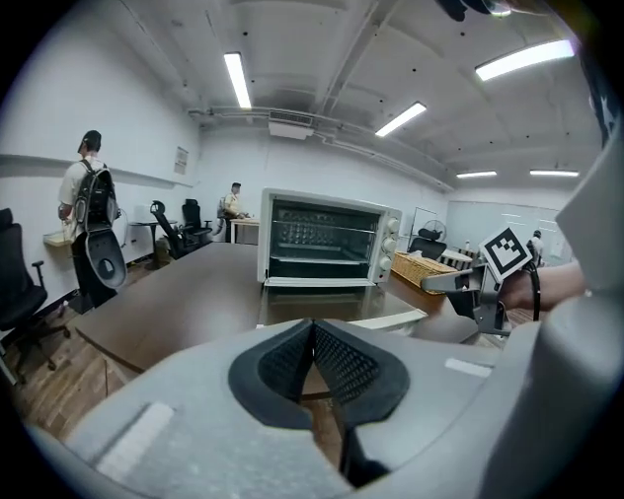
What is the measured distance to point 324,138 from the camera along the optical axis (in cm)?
307.6

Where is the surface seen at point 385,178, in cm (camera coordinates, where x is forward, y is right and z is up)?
(392.5, 218.9, 212.9)

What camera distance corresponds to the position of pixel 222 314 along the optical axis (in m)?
0.268

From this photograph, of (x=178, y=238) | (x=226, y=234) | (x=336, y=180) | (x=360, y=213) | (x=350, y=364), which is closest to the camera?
(x=350, y=364)

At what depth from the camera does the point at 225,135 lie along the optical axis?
114.58 inches

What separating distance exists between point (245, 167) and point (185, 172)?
4.735 feet

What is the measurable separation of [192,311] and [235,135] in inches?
172.92

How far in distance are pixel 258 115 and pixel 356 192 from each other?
3.110m

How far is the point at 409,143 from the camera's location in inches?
126.85

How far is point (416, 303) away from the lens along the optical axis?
396mm

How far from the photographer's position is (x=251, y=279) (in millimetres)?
442

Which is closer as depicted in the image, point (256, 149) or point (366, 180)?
point (256, 149)

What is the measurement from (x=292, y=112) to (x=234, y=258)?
332.0 cm

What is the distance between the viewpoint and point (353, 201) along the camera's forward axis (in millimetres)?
387

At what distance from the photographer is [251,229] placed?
11.490 feet

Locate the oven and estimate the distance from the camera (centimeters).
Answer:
(326, 240), 64.3 centimeters

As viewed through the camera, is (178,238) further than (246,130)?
No

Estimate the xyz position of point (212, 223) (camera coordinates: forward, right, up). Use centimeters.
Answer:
(335.7, -252.2, 66.3)
